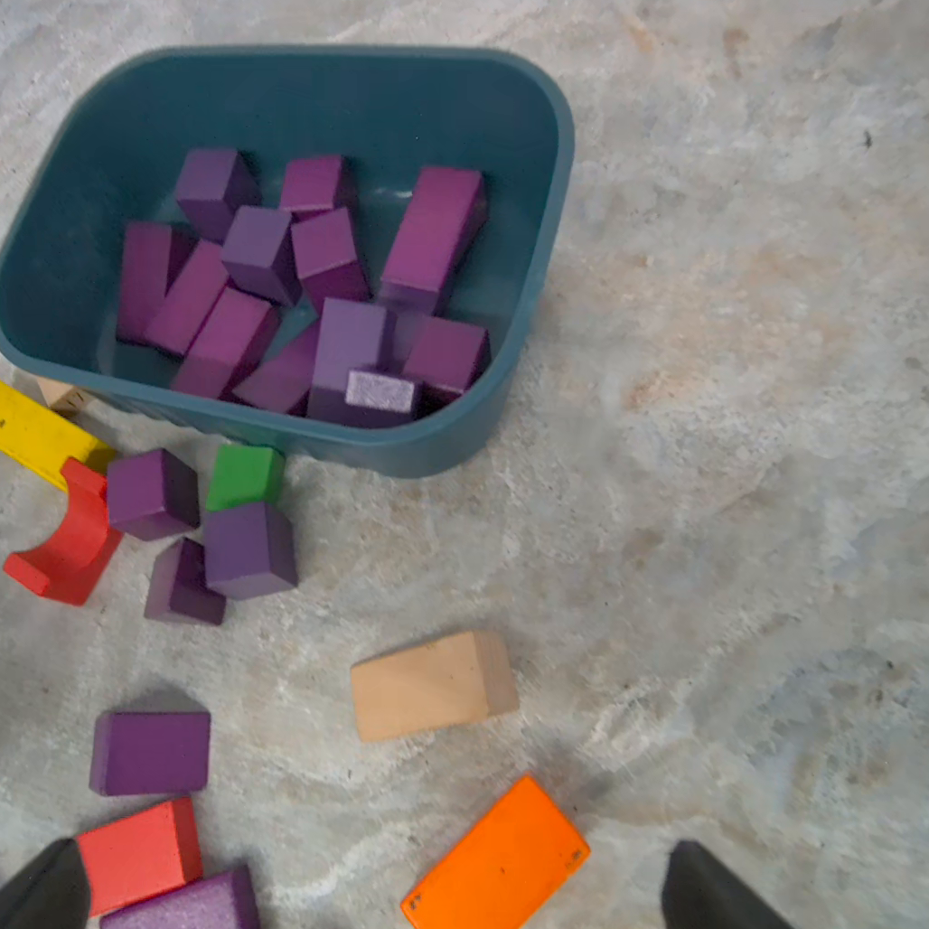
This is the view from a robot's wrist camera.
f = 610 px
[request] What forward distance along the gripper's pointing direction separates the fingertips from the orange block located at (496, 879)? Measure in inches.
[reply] ~2.9 inches
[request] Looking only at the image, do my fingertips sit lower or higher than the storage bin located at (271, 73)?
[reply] lower
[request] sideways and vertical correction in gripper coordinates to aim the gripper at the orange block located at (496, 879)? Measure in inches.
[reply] 1.4 inches right / 4.2 inches down
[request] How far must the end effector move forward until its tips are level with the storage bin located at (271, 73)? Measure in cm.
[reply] ~26.8 centimeters
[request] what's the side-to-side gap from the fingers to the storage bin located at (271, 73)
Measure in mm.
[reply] 55 millimeters left
